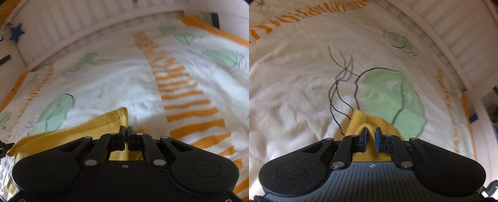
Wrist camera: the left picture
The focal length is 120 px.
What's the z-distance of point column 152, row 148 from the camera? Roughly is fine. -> Somewhere near 3 inches.
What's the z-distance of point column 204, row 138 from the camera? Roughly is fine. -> Somewhere near 5 inches.
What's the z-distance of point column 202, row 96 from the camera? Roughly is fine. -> Somewhere near 7 inches.
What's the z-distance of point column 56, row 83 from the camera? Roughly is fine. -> Somewhere near 24 inches.
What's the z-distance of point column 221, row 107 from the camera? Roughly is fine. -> Somewhere near 6 inches.
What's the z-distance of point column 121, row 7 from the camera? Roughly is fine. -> Somewhere near 27 inches.
